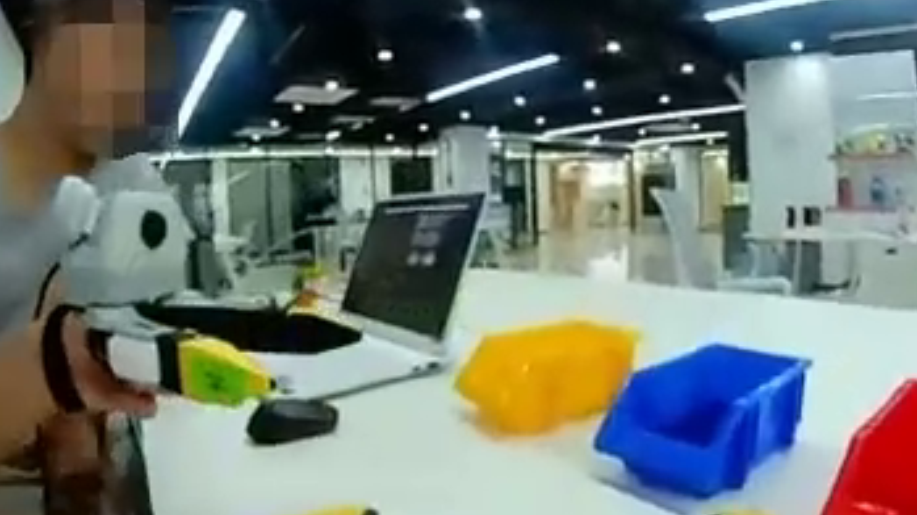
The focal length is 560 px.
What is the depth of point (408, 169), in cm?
538.8
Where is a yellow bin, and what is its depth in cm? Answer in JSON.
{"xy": [537, 377], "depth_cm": 51.0}
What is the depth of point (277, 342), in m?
0.295
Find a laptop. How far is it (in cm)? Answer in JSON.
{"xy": [419, 237], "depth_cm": 85.7}
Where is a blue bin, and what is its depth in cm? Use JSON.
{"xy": [694, 421], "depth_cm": 49.5}
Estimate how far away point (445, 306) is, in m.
0.746
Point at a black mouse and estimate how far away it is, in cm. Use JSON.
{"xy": [285, 421], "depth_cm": 48.6}
